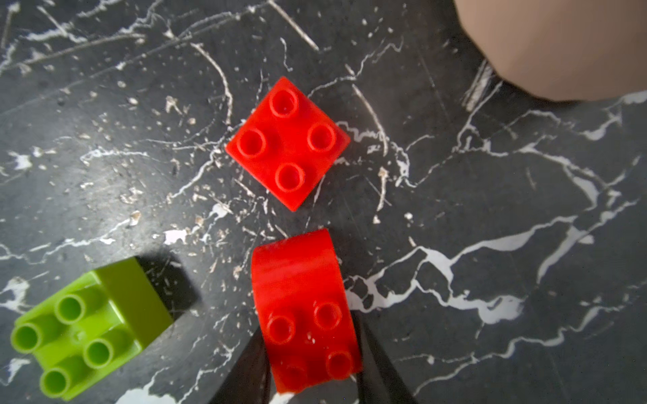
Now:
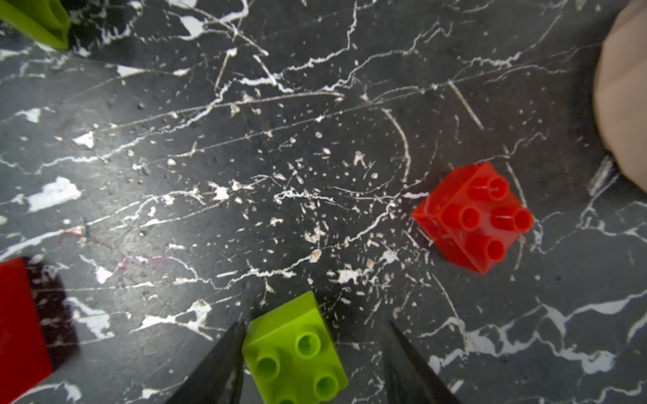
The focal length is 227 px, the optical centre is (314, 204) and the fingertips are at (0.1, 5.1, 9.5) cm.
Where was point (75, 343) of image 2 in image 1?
out of view
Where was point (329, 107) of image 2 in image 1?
[129, 51]
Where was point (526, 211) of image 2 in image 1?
[327, 126]
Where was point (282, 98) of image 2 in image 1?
[75, 50]
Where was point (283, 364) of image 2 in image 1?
[52, 332]
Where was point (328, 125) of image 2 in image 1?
[131, 71]
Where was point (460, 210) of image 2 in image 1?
[238, 136]
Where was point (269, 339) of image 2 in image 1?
[43, 308]
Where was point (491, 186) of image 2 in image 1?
[279, 103]
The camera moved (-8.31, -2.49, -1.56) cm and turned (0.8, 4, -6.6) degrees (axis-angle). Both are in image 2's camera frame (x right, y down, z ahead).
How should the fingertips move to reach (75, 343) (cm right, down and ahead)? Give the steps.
Match in image 1: out of view, so can't triangulate
Depth by eye ≈ 9.6 cm
Right of the camera ≈ -10.1 cm
Down from the camera ≈ 5.5 cm
Offset = (right, down, depth) - fingertips = (-10.1, 5.5, 9.6) - (0.1, 5.1, 9.5) = (-10.2, 0.4, 0.1) cm
Between the fingers? no
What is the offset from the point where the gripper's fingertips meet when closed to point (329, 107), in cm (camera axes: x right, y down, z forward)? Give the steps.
Match in image 1: (129, 51)
Lens distortion: small
Corrected for the turn = (129, 51) rotated by (-0.8, -4, 6.6) degrees = (123, 25)
Disparity in x = 123 - 329 = -206 px
Pixels from centre = 123 - 314 = -191 px
Depth = (focal length · move right - pixels from centre · move ahead) / disparity = (227 · (-8.31) - (-191) · (-1.56)) / (-206) = (-1886.37 - 297.96) / (-206) = -2184.33 / (-206) = 10.6 cm
Right of the camera ≈ 0.7 cm
Down from the camera ≈ -4.3 cm
Offset = (right, down, depth) - fingertips = (0.7, -4.3, 10.6) - (0.1, 5.1, 9.5) = (0.6, -9.4, 1.1) cm
Between the fingers? no
